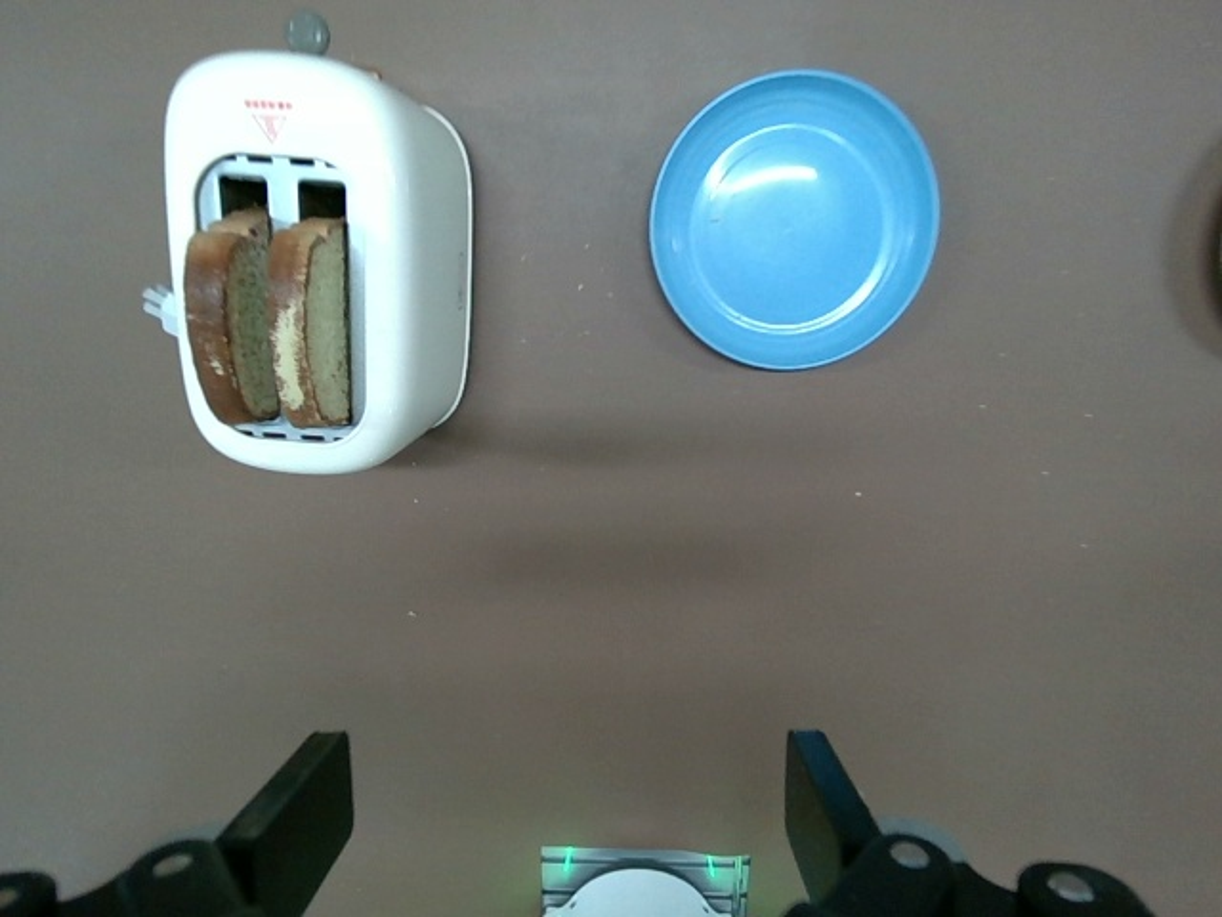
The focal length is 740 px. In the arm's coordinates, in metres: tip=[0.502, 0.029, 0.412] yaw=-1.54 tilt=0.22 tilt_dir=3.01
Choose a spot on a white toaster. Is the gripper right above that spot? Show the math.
White toaster: at (411, 230)
Going straight down, the gripper lands at: (622, 384)
Offset right in the image ≈ -0.107 m
Offset up in the image ≈ 0.114 m
Image right, in the arm's axes = (cos(yaw), sin(yaw)) = (cos(-1.54), sin(-1.54)) = (0.031, -1.000)
Image up, in the arm's axes = (-sin(yaw), cos(yaw)) = (1.000, 0.031)
Move = offset right × image right + offset up × image up = -0.107 × (0.031, -1.000) + 0.114 × (1.000, 0.031) = (0.111, 0.111) m
Target = tip + move = (0.502, 0.029) + (0.111, 0.111) = (0.613, 0.140) m
Length of the move = √(0.111² + 0.111²) = 0.157 m
Lined up (within 0.02 m)? 0.157 ≥ 0.02, so no
